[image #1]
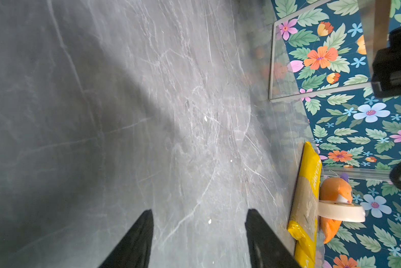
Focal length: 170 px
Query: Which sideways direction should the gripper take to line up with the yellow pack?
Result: Right.
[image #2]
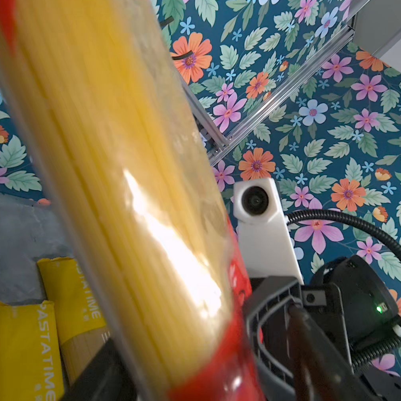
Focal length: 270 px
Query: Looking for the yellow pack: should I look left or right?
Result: Left.
